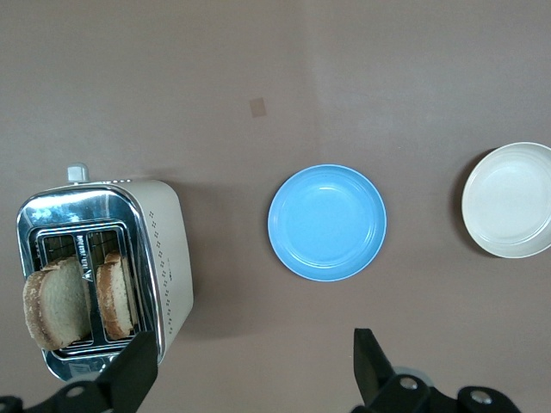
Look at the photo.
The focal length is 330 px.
Input: Hey, is the slice located at 56,290 within 0.4 meters of your fingertips right now? Write 1 for yes and 0 for no.
Output: 1
Input: Is the target, the toaster, left or right of where the fingers are? Answer in a sentence.
Output: With the gripper as reference, the toaster sits to the left.
Input: Is the gripper going to be short of the toaster even after moving 0.1 meters in the direction it points? Write 1 for yes and 0 for no.
Output: 1
Input: Compute the distance along the gripper's forward axis from the finger tips to the blue plate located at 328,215. Measure in metres. Answer in a sentence.
Output: Depth-wise, along the approach, the blue plate lies in front of the fingers by 0.411 meters.
Input: In which direction and by how much should the end effector translate sideways to align with the blue plate, in metres? Answer in a sentence.
Output: Measured sideways from the fingers, the position of the blue plate is 0.095 meters right.
